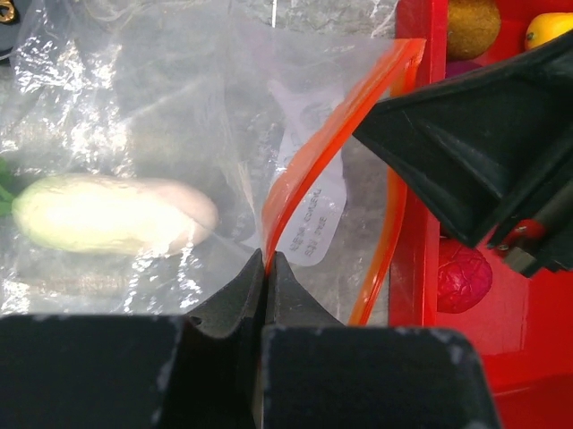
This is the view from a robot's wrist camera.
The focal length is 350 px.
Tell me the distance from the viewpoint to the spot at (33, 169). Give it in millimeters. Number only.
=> 256
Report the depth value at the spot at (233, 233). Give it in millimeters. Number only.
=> 299
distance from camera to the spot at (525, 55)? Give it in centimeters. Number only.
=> 10.2
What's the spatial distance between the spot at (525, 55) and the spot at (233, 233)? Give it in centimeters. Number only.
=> 23.7
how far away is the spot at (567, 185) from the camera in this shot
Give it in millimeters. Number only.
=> 107
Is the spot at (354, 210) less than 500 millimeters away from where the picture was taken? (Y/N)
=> Y
